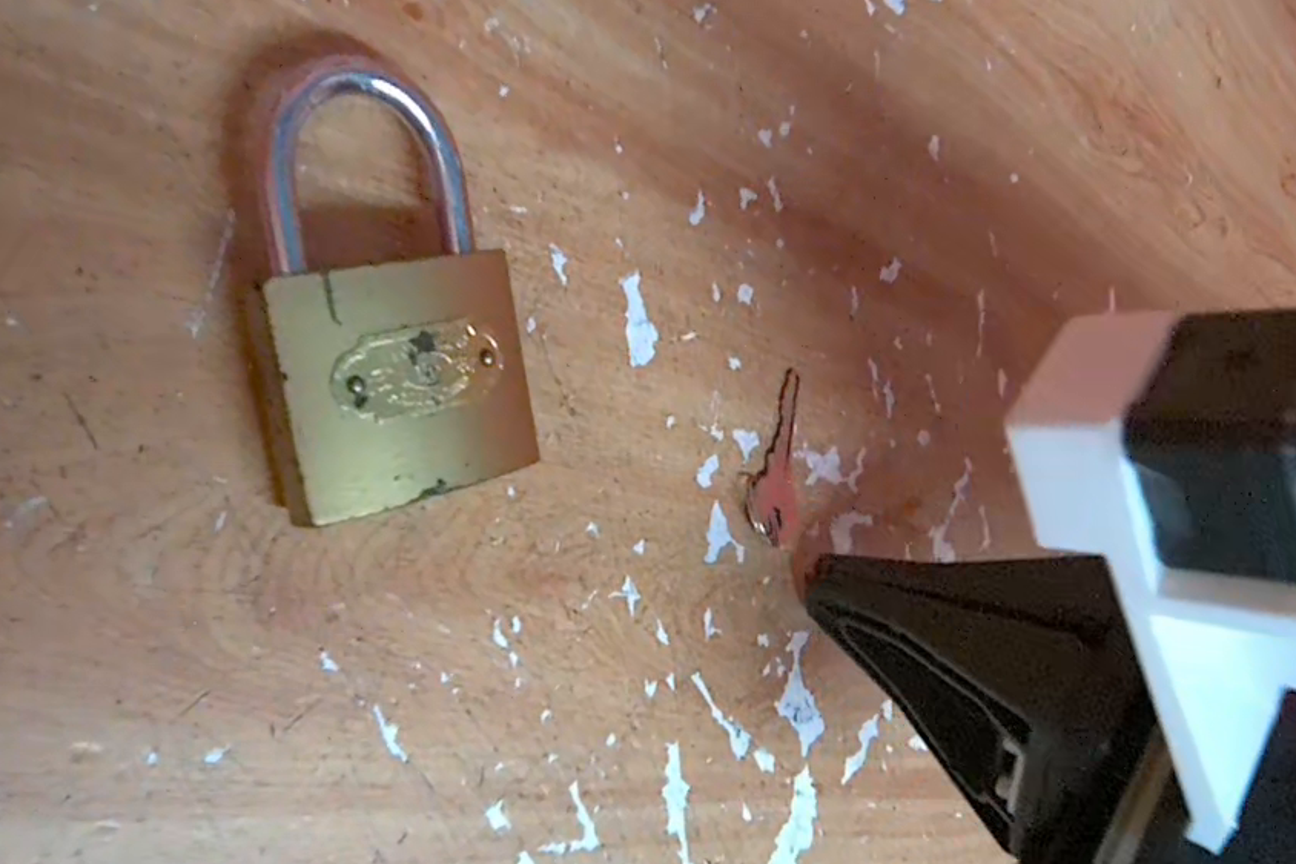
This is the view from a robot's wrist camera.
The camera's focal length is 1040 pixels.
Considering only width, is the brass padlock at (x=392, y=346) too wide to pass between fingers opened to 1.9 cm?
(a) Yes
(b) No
a
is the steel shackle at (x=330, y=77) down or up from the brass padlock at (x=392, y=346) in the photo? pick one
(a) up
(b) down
a
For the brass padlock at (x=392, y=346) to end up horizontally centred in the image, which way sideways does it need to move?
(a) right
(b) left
a
